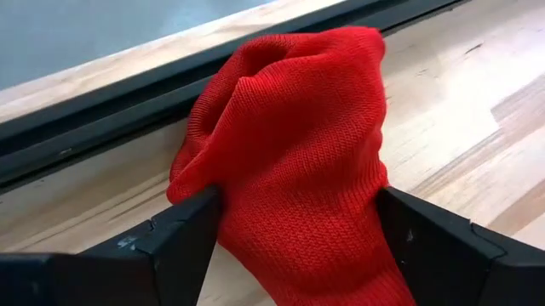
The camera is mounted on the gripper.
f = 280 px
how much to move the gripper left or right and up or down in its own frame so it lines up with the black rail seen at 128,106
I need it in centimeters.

left by 6.9, then up by 3.6

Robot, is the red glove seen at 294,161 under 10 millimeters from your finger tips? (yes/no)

no

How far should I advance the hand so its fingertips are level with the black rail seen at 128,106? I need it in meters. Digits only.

0.014

